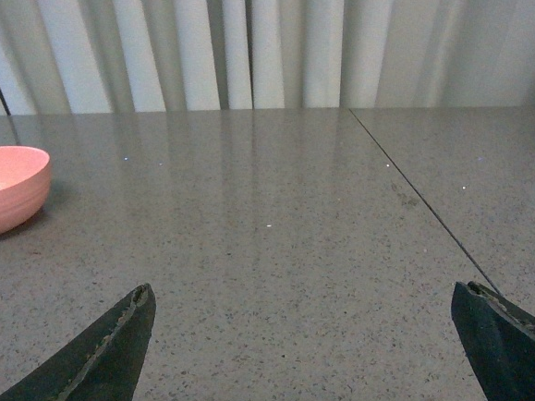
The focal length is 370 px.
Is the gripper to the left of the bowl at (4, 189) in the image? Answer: No
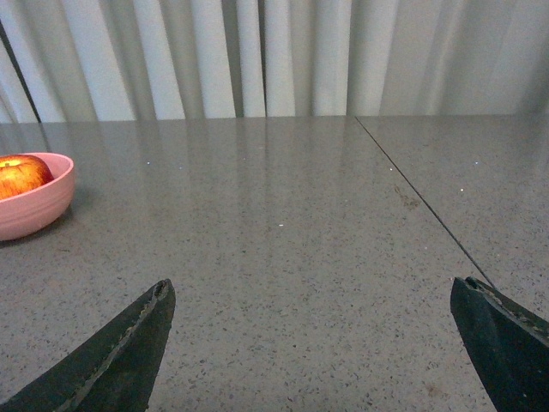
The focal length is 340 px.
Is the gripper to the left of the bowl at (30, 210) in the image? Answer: No
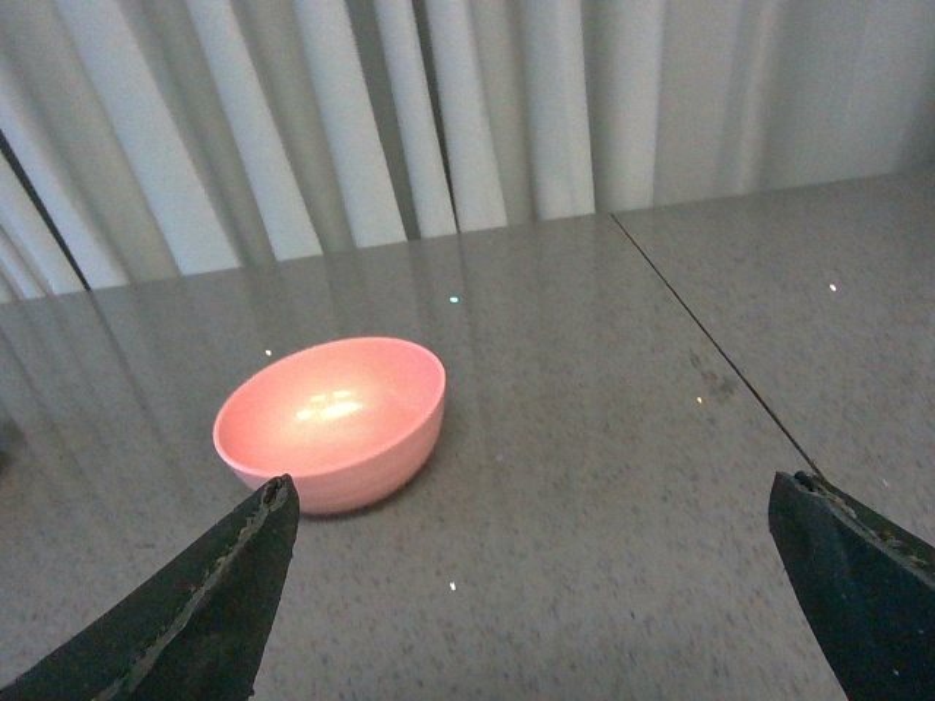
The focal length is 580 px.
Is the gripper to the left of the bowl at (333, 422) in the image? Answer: No
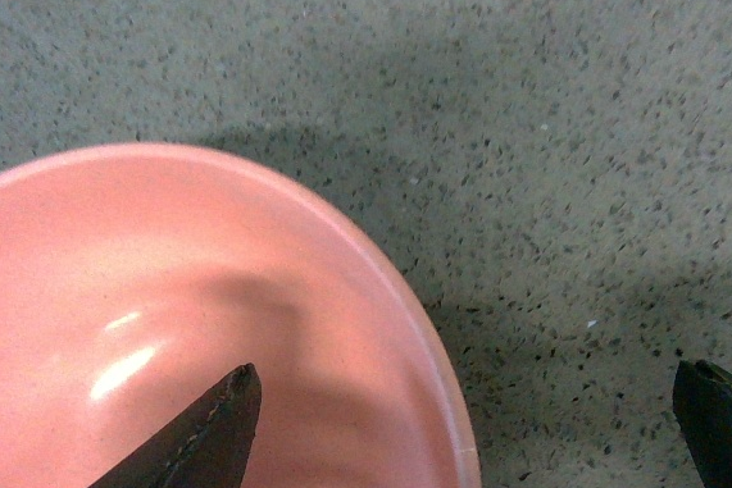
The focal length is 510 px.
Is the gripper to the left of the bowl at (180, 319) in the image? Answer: No
